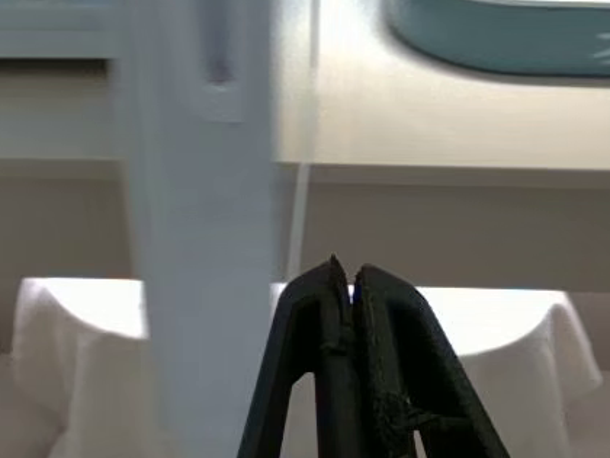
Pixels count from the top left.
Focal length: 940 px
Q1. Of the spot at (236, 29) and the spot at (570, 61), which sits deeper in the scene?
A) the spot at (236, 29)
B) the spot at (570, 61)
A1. B

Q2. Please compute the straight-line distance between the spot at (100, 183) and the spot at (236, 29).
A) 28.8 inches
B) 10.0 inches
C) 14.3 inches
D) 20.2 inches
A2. C

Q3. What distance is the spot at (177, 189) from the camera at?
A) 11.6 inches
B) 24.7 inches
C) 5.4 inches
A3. A

